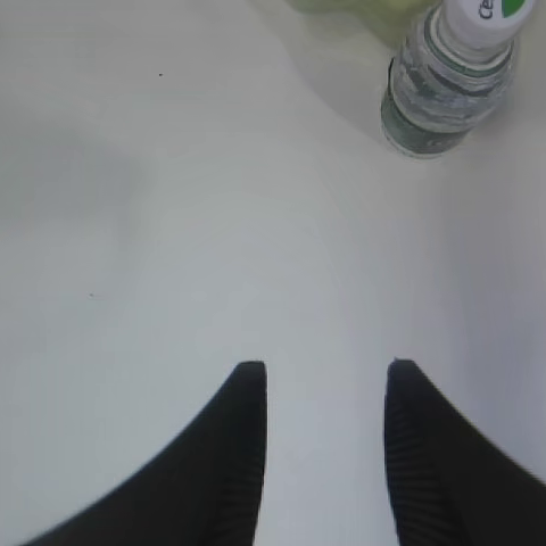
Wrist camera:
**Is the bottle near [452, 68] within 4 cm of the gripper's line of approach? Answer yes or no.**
No

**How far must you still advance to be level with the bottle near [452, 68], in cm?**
16.6

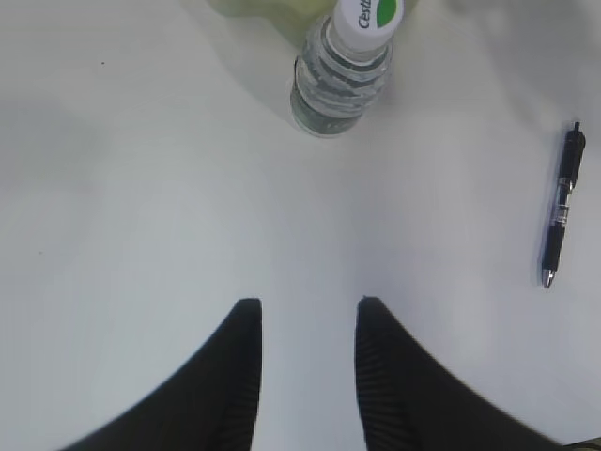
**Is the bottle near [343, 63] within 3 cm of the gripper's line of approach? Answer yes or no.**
No

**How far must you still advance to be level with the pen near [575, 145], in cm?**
30.1

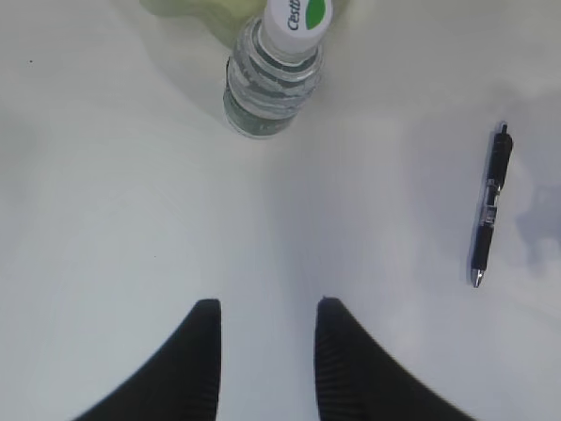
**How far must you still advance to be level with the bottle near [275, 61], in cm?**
16.7

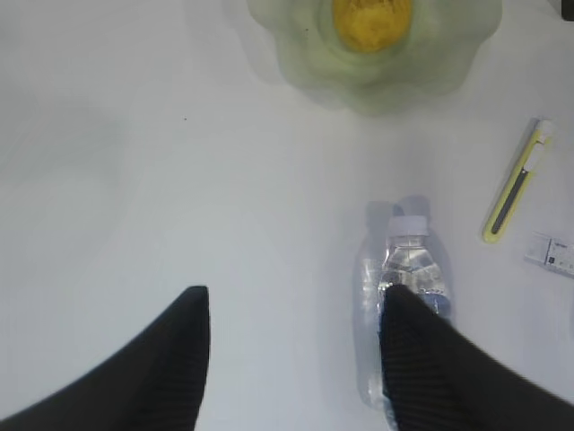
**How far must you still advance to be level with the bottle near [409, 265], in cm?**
23.0

